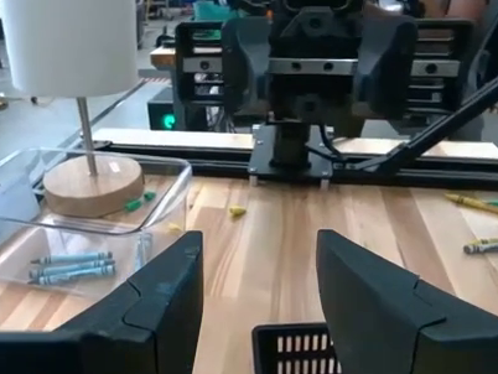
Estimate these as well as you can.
Toward the grey crayon at (91, 256): must the basket at (296, 364) shift left or right in the frame?
(A) left (B) right
(A) left
To put the basket at (296, 364) at the grey crayon at (91, 256), which way in the frame must it move? Choose up or down.
(A) down (B) up
(B) up
Would moving the gripper ahead by 30 centimeters carry its fingertips past the basket at (296, 364)?
(A) Yes (B) No
(A) Yes
